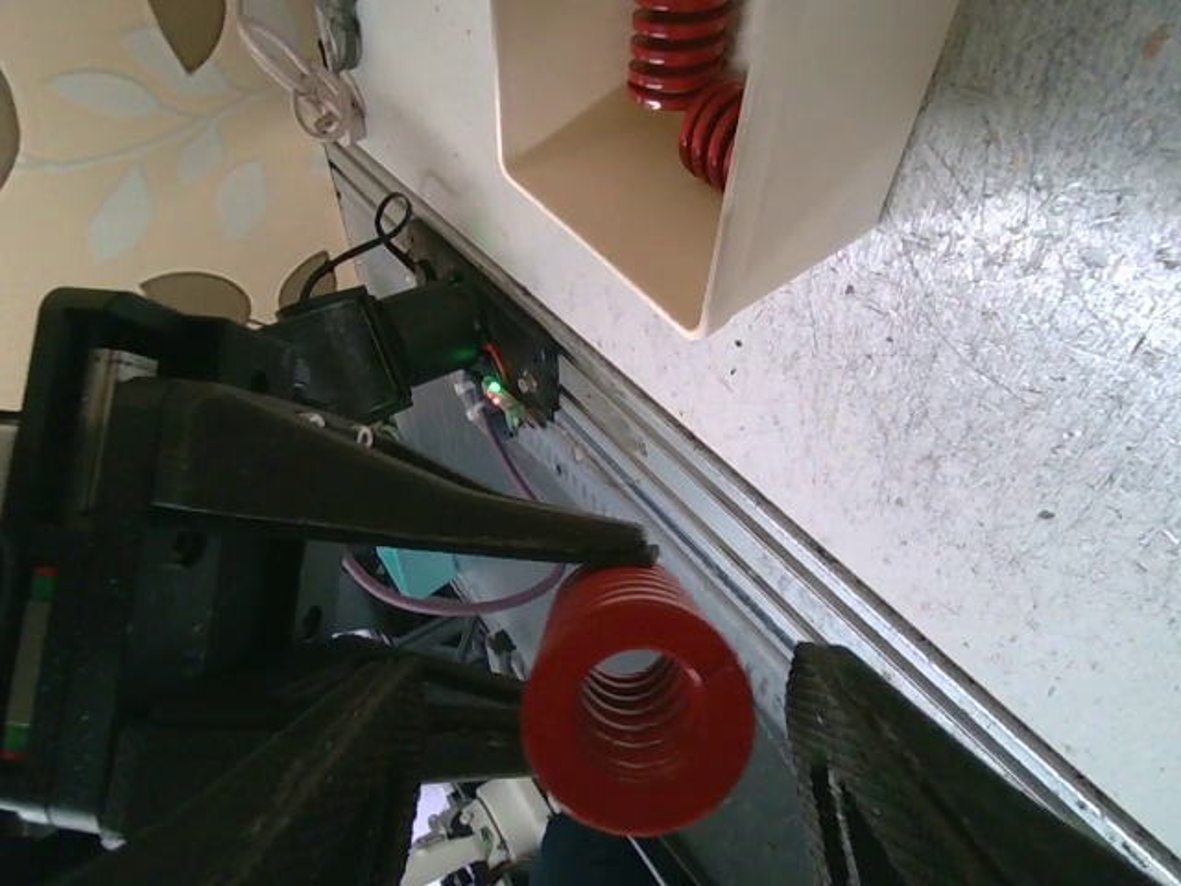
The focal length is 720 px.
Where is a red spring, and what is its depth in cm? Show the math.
Pixel: (641, 752)
Opposite edges: (524, 701), (751, 701)
Span in pixels = 751 − 524 = 227 px
Physical span ≈ 3.1 cm
Depth = focal length × physical span / span in pixels = 720 × 3.1 / 227 = 9.8 cm
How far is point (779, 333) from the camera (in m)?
0.262
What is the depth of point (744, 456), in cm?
31.3
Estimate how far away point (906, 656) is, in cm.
27.1
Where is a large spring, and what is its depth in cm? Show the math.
Pixel: (711, 119)
Opposite edges: (699, 177), (718, 83)
Span in pixels = √((718 − 699)² + (177 − 83)²) = 96 px
Physical span ≈ 2.7 cm
Depth = focal length × physical span / span in pixels = 720 × 2.7 / 96 = 20.3 cm
